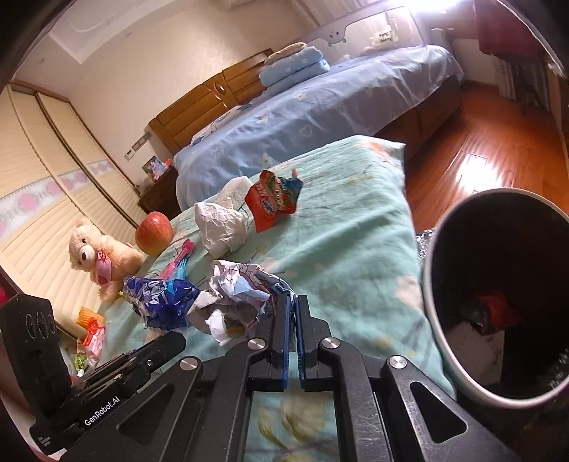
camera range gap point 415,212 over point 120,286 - 0.291 m
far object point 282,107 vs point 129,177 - point 129,177
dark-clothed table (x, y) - not visible
